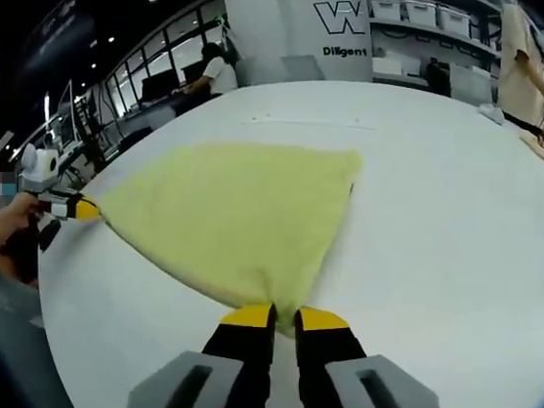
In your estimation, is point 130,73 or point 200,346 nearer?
point 200,346

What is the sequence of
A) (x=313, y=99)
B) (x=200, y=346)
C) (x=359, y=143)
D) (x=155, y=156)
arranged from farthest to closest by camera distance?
(x=313, y=99), (x=155, y=156), (x=359, y=143), (x=200, y=346)

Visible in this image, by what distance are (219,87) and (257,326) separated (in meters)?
2.072

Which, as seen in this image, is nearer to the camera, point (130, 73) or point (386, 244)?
point (386, 244)

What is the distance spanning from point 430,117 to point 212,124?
0.551 metres

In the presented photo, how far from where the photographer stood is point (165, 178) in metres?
0.295

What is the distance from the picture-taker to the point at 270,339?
0.075m

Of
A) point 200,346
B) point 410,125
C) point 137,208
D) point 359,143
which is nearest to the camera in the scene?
point 200,346

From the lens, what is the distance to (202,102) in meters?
1.816

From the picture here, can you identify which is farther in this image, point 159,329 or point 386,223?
point 386,223

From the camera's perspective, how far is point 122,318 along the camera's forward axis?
0.129 metres

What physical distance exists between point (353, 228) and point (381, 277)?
2.02 inches

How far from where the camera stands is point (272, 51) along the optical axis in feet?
6.200

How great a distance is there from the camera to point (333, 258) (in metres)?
0.148

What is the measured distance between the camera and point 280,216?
0.593 ft

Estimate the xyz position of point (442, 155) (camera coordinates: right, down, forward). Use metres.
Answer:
(0.258, -0.078, 0.227)

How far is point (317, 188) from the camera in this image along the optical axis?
0.666ft

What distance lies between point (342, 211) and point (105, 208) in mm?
360

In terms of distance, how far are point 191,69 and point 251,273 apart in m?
3.969

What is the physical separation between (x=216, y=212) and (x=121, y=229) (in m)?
0.148

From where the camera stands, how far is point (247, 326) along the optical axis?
8.2cm

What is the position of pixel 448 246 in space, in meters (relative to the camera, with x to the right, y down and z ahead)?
(0.151, 0.035, 0.126)

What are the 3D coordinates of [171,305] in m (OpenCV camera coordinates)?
(-0.083, 0.081, 0.138)
